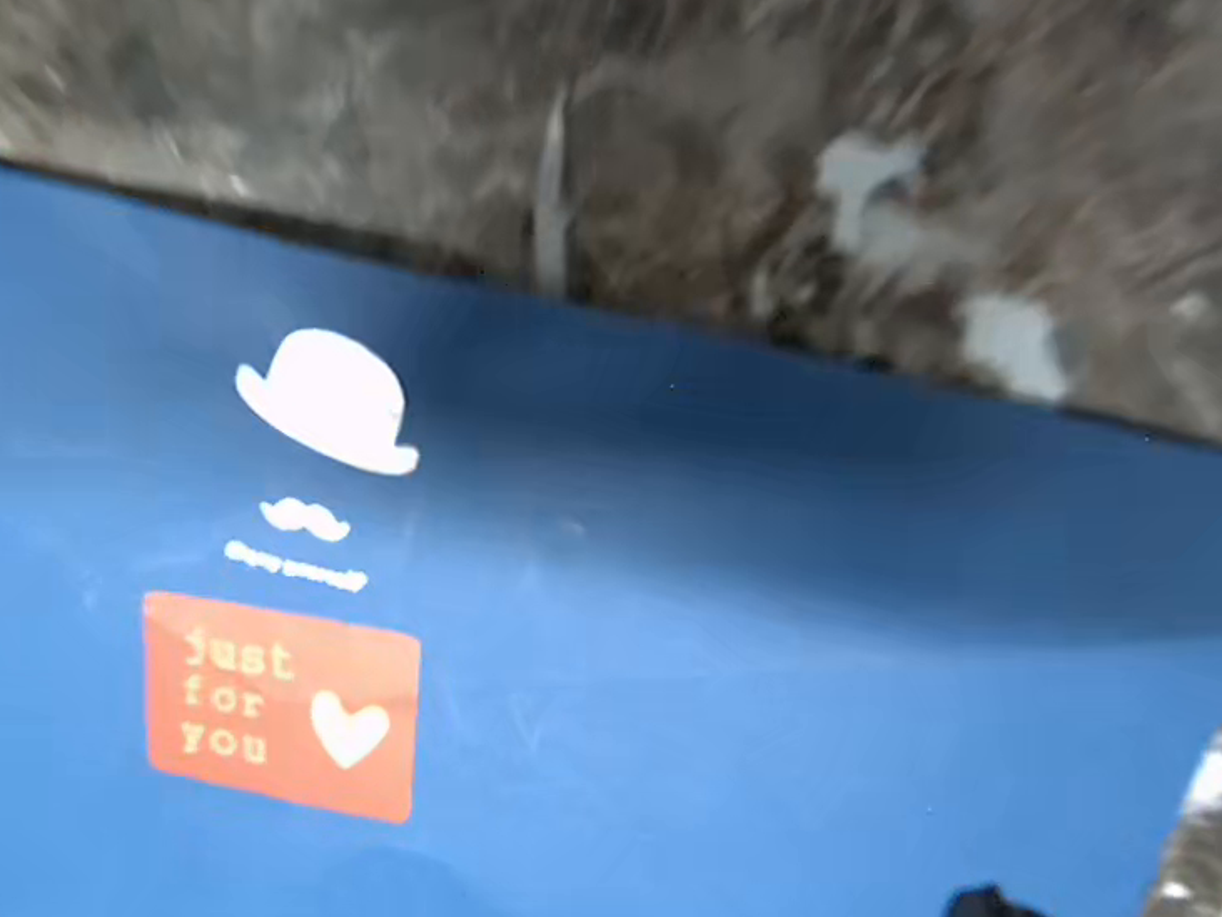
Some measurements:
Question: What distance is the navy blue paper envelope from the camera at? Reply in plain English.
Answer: Roughly 14.1 centimeters.

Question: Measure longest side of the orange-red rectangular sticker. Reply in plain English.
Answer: Roughly 3.7 centimeters at its longest.

